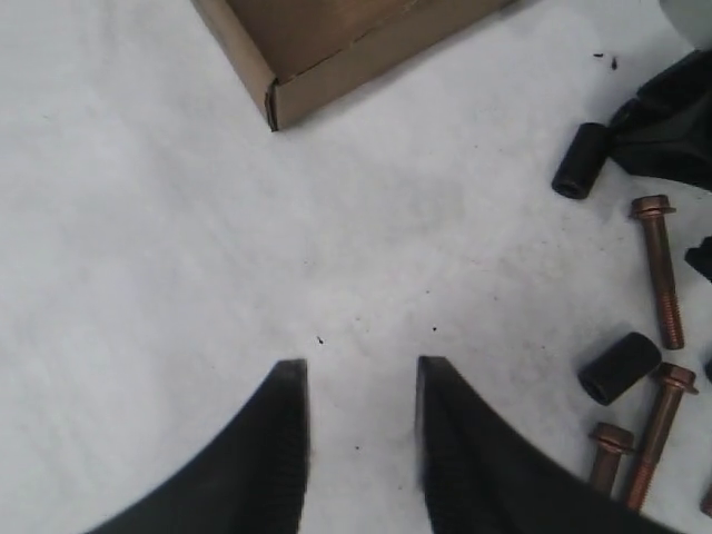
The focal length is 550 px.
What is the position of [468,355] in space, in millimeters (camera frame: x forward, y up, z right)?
(252, -51, 51)

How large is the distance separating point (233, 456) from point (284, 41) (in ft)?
0.724

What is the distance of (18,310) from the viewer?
0.234 m

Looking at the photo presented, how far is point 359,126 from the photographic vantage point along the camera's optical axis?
0.260 m

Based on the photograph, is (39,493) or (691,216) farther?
(691,216)

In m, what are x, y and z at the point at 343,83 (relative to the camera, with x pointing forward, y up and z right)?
(0.244, 0.071, -0.006)

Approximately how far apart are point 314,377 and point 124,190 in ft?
0.389

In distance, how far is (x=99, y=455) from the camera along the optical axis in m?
0.230

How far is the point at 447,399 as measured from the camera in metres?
0.094

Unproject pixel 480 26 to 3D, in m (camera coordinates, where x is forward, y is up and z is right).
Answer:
(0.273, 0.107, 0.061)

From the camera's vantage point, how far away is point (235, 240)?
0.811 ft

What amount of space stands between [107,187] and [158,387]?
0.298ft

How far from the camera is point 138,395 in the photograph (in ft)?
0.769

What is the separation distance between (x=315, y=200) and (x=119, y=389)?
4.59 inches

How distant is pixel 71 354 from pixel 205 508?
0.649 feet

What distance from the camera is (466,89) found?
26.9 centimetres

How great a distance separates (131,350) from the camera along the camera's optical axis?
0.237m

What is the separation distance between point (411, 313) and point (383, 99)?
0.102 m

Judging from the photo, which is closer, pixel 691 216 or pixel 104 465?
pixel 104 465

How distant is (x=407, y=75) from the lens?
0.266m
